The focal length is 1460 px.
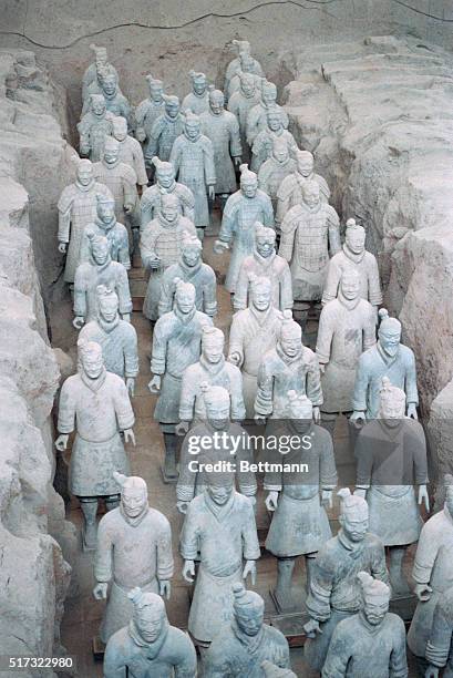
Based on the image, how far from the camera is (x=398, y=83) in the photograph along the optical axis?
41.7 feet

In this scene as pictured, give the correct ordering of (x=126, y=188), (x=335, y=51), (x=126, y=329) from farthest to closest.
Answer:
1. (x=335, y=51)
2. (x=126, y=188)
3. (x=126, y=329)

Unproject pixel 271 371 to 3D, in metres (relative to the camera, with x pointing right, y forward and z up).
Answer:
(0.27, 8.61, -0.19)

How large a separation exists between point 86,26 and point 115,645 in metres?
9.57

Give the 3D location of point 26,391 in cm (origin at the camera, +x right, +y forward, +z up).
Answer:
(-108, 787, -28)

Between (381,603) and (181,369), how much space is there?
2666mm

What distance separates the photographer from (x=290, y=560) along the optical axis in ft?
26.5

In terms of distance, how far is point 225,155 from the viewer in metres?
12.5

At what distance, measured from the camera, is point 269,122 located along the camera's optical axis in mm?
11992

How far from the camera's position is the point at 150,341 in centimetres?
1060

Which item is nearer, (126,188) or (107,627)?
(107,627)

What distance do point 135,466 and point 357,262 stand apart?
2008mm

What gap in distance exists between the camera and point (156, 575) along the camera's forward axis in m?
7.58

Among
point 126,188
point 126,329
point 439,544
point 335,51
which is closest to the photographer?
point 439,544

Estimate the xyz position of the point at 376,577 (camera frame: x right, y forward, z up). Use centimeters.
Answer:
(76, 739, -121)

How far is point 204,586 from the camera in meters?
7.54

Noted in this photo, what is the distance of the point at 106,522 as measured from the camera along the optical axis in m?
7.43

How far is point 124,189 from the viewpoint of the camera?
11328 mm

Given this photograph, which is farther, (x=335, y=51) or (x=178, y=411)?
(x=335, y=51)

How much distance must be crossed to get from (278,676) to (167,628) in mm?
550

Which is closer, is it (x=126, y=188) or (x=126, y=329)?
(x=126, y=329)

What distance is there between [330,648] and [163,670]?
830 mm

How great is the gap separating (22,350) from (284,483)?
1.59 meters
